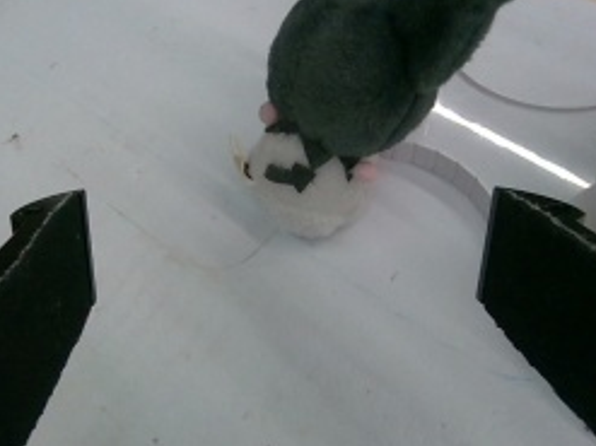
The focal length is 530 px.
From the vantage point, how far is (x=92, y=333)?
226 mm

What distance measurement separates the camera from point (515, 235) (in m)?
0.098

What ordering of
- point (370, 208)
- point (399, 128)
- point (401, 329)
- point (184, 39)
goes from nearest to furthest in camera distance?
point (399, 128)
point (401, 329)
point (370, 208)
point (184, 39)

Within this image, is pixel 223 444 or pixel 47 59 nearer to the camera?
pixel 223 444

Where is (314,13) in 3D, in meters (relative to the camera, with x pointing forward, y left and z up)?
(0.178, -0.005, 0.072)

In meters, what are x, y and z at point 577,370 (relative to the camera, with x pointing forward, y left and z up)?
(0.086, -0.042, -0.022)

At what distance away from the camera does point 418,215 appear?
247mm

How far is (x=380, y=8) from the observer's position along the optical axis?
173 mm

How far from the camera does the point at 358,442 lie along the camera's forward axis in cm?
20.4

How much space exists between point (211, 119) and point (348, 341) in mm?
135

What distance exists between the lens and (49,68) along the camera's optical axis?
1.016 ft

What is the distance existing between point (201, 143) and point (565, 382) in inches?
8.41

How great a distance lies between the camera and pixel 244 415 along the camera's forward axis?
0.209m

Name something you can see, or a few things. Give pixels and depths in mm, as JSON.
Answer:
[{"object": "plush toy", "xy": [348, 80], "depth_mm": 173}]

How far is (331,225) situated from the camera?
0.738 ft

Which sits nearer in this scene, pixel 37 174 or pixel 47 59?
pixel 37 174

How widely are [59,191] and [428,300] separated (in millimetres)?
189

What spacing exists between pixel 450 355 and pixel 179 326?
0.364 ft
